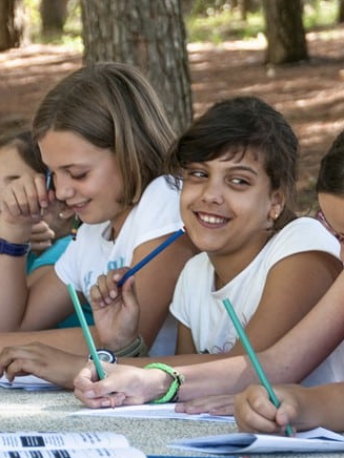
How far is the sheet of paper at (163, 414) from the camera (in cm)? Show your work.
Edges: (74, 411), (234, 419)
True span: about 35.0 cm
Span in pixels = sqrt((234 - 74)^2 + (419 - 411)^2) = 160 px
Focal length: about 1220 px
Distance = focal length * true span / span in pixels = 1220 * 35.0 / 160 = 266.9 cm
